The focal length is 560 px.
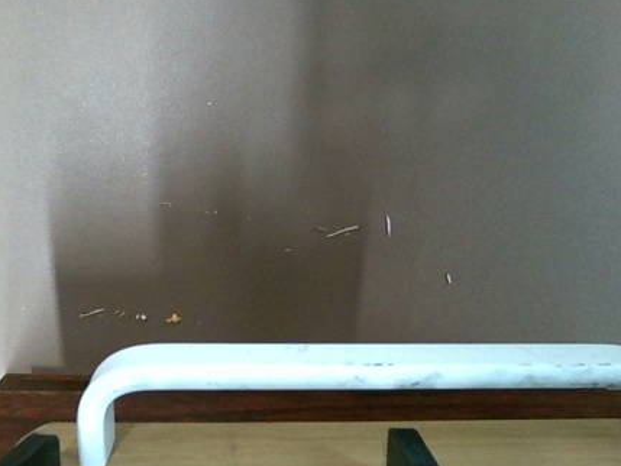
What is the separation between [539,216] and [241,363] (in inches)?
8.64

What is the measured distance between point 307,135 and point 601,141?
154mm

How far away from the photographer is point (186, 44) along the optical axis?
0.863 feet

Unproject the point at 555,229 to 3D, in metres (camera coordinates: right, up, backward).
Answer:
(0.132, 0.002, -0.317)

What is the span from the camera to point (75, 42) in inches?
10.09

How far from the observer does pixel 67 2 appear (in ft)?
0.82

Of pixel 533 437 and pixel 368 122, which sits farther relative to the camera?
pixel 368 122

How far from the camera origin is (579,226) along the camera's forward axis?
0.32 metres

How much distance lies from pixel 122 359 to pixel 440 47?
0.21m

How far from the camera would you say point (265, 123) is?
280 millimetres

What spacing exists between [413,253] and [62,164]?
190 millimetres

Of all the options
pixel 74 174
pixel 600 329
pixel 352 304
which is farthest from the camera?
pixel 600 329

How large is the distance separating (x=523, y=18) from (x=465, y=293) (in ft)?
0.47

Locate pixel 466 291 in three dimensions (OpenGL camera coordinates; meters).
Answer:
(0.086, -0.033, -0.322)

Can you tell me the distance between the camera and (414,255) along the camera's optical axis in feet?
1.02

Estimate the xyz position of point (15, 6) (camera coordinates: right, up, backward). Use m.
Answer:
(-0.138, 0.106, -0.248)

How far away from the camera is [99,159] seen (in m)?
0.27

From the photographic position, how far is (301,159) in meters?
0.29

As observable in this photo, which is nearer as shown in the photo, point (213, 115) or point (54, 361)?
point (213, 115)

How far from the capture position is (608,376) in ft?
0.54

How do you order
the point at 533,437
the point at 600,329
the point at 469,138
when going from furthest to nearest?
the point at 600,329
the point at 469,138
the point at 533,437

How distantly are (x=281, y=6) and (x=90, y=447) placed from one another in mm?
208

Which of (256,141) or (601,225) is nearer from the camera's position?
(256,141)
